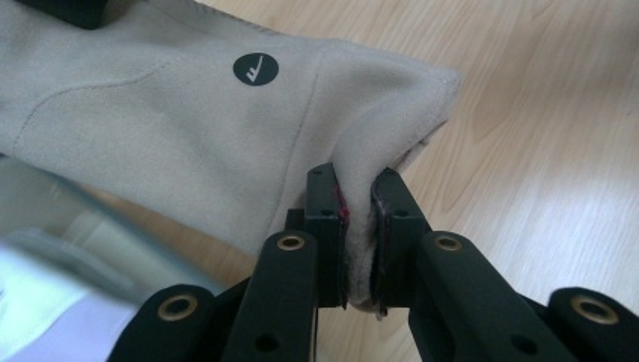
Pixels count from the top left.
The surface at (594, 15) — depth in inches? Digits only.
9.9
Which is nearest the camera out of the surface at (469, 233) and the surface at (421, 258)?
surface at (421, 258)
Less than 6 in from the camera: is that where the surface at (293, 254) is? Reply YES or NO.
YES.
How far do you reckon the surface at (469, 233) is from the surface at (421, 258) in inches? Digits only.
6.1
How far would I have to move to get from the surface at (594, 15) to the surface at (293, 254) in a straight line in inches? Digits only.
12.5
